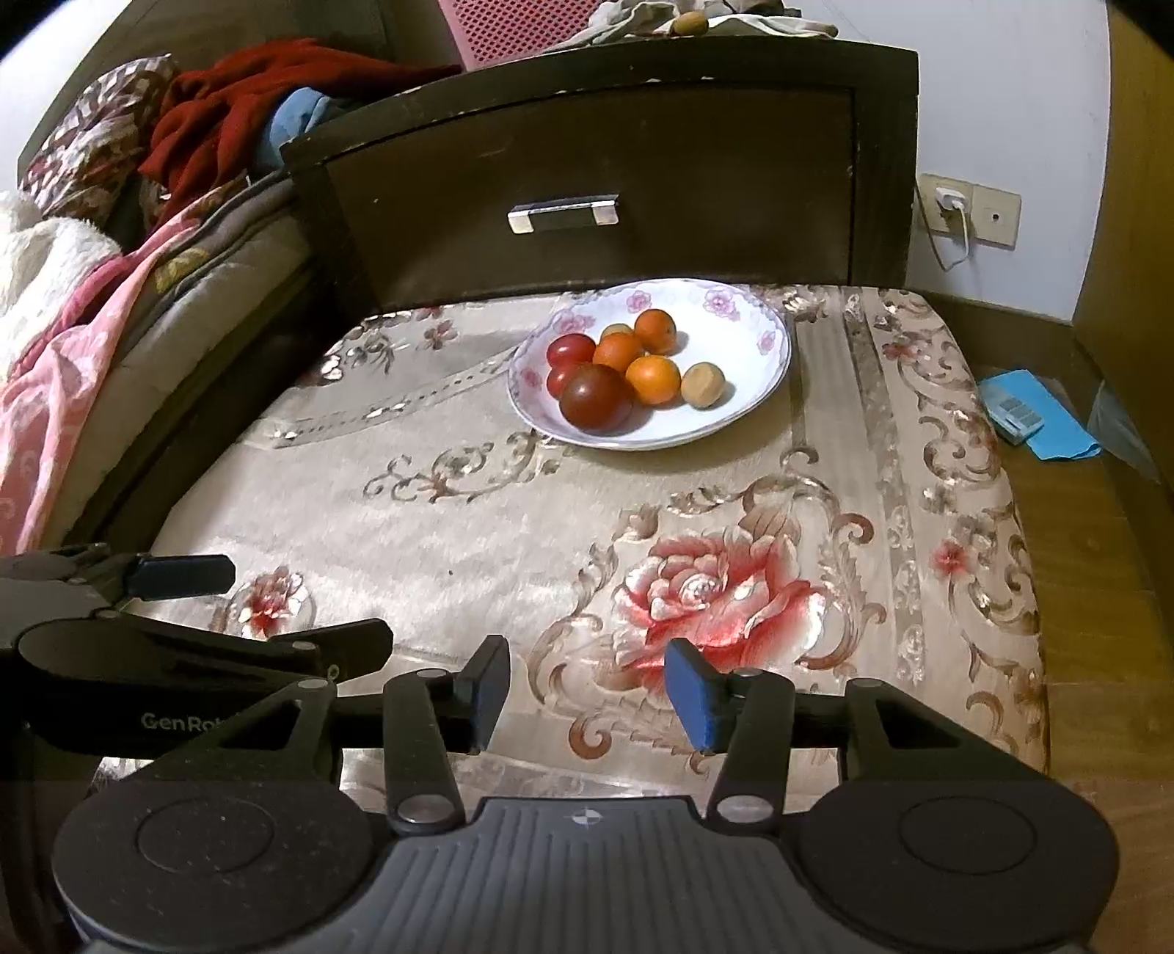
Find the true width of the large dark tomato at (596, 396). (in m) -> 0.040 m.
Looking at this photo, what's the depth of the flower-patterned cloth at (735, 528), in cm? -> 27.0 cm.
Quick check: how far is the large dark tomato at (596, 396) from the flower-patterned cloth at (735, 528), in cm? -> 10.7 cm.
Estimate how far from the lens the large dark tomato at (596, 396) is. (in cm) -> 30.3 cm.
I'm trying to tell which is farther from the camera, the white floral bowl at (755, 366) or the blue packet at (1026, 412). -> The blue packet.
